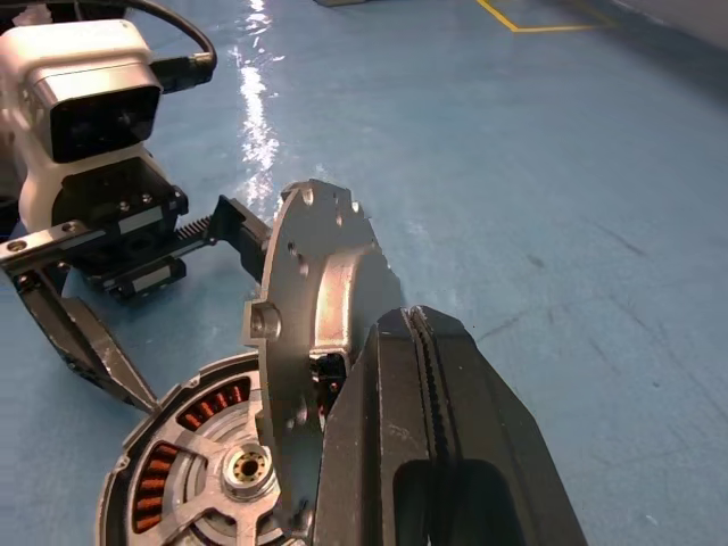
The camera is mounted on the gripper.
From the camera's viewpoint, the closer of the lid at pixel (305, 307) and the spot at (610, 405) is the lid at pixel (305, 307).
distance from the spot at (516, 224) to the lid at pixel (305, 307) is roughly 24.4 cm
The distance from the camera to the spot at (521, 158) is 37.6 cm.
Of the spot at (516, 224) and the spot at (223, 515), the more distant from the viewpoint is the spot at (516, 224).
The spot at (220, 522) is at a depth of 15.0 cm.
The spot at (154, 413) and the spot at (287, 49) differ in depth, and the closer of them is the spot at (154, 413).
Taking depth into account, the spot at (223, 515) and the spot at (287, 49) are 53.5 cm apart.
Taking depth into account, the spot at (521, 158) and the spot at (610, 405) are 23.0 cm apart.
